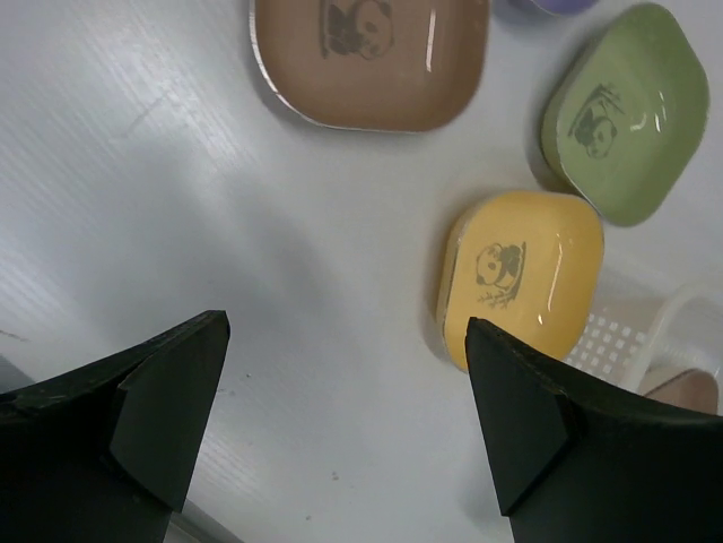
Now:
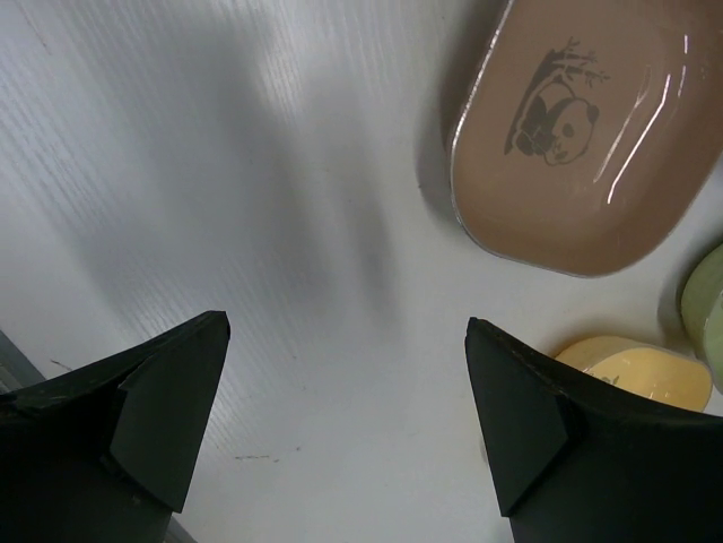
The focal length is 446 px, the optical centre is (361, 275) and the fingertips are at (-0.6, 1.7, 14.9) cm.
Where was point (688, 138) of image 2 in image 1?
[465, 4]
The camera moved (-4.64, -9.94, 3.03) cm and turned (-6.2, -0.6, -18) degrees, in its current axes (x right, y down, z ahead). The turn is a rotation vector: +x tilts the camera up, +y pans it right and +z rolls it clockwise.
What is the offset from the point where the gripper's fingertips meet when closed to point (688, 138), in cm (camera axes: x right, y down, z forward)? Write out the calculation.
In image 1: (465, 4)
Lens distortion: small
Corrected for the turn = (465, 4) rotated by (6.2, 0.6, 18) degrees = (570, -16)
Shift in y = -16 - 138 = -154 px
Pixels from centre = -16 - 275 = -291 px
Depth = (focal length · move down - pixels from centre · move ahead) / shift = (446 · (-9.94) - (-291) · 3.03) / (-154) = (-4433.24 - (-881.73)) / (-154) = -3551.51 / (-154) = 23.1 cm
Right of the camera ≈ 17.2 cm
Down from the camera ≈ -7.2 cm
From the fingertips = (right, down, depth) - fingertips = (17.2, -7.2, 23.1) - (-0.6, 1.7, 14.9) = (17.8, -8.9, 8.2) cm
Is that point where the fingertips would close? no
